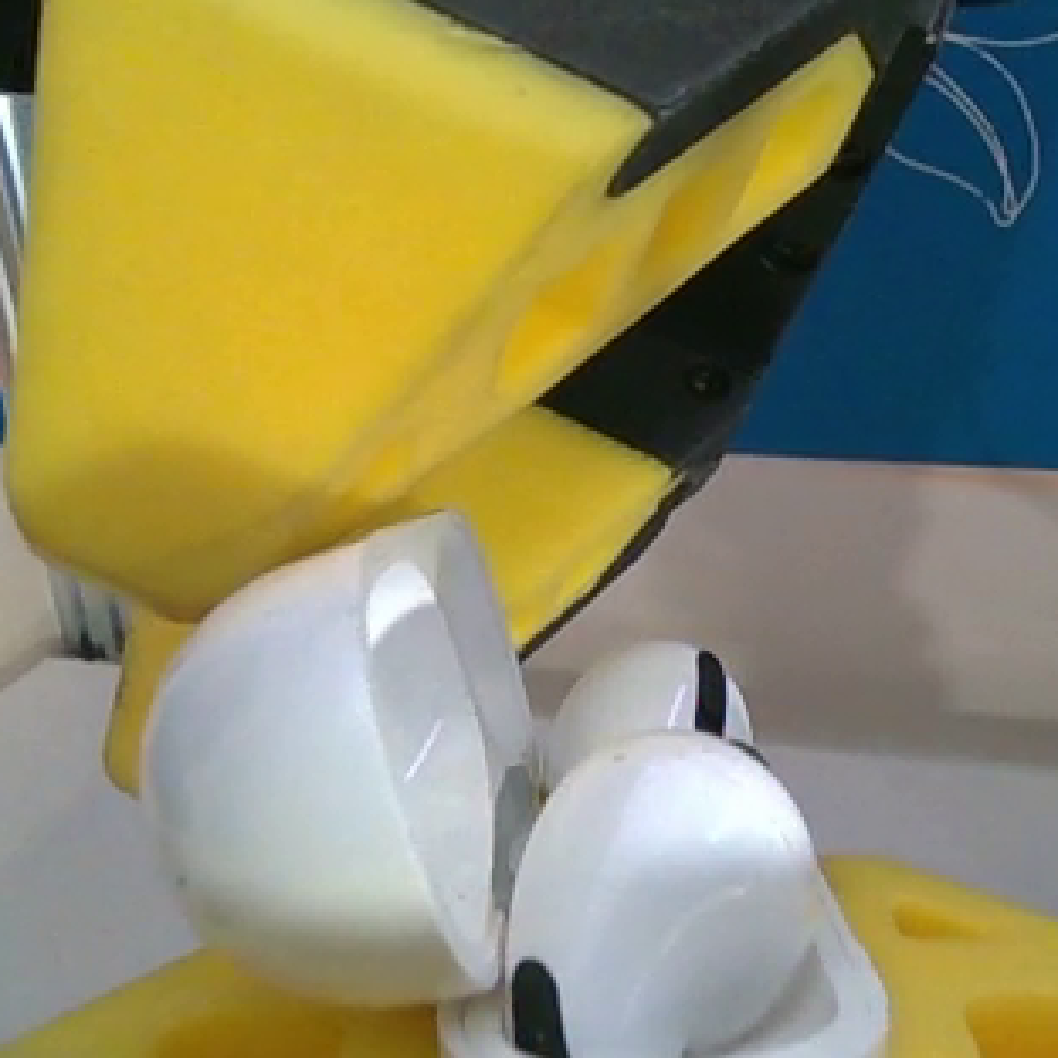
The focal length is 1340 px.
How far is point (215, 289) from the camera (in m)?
0.072
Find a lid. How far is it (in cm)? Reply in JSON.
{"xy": [344, 730], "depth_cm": 5.7}
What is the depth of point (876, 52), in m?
0.096
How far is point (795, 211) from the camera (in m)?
0.139
